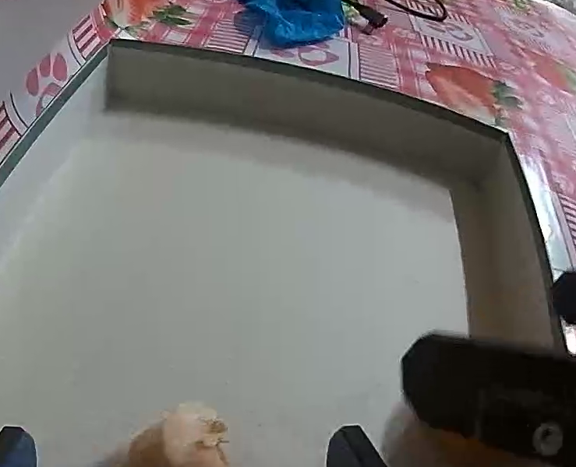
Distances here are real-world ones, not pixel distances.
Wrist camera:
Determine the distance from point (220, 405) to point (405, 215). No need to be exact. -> 122 millimetres
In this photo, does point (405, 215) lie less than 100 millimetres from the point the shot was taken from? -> nope
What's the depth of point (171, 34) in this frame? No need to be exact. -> 306 millimetres
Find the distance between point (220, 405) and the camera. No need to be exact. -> 142 millimetres
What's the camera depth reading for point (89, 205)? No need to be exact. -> 189 millimetres
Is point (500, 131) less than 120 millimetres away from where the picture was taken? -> nope
